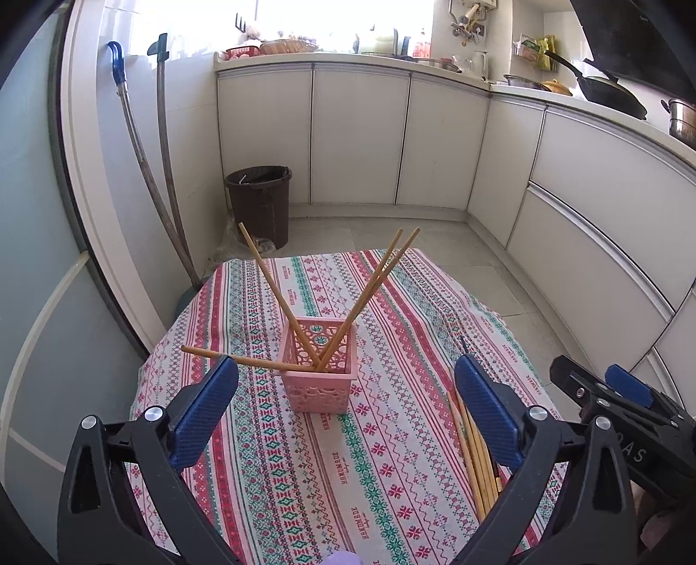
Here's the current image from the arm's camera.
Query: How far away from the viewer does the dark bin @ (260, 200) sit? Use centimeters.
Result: 87.3 centimeters.
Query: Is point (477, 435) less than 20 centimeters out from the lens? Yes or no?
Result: No.
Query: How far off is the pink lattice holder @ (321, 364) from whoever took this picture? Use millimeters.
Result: 282 millimeters.
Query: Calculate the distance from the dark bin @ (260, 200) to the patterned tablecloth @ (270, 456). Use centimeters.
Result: 82.2 centimeters.
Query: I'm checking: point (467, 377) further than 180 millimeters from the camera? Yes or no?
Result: No.
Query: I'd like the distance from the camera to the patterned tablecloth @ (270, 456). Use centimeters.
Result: 24.9 centimeters.
